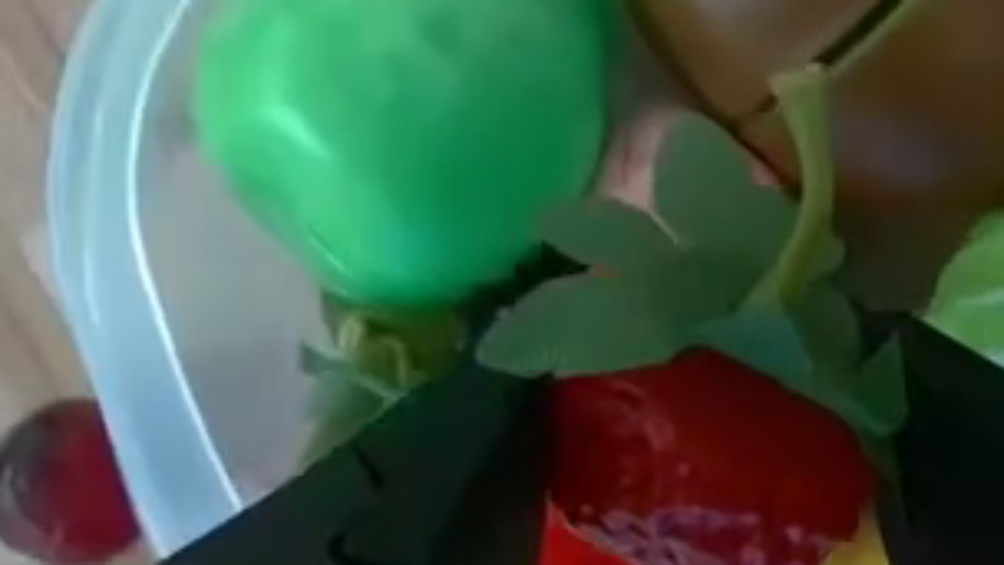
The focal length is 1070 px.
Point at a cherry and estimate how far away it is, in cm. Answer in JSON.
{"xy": [61, 497], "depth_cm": 14.8}
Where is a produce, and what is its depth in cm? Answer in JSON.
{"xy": [404, 57], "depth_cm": 11.5}
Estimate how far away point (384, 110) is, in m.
0.12
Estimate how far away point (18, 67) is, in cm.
15.7
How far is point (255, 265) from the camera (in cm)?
15.9
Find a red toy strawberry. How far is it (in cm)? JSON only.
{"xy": [728, 398], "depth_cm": 9.2}
